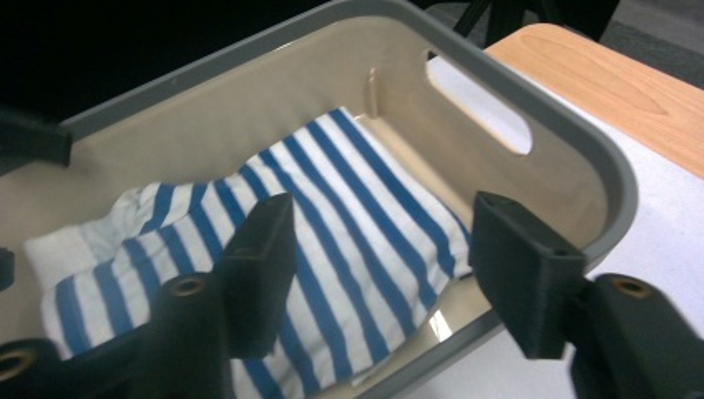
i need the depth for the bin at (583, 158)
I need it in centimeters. 13.8cm
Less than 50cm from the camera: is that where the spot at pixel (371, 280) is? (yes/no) Yes
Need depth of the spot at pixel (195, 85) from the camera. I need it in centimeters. 20.3cm
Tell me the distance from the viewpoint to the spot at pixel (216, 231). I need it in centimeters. 20.2cm
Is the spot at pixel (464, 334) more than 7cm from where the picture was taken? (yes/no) Yes
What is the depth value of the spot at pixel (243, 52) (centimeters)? 20.4cm
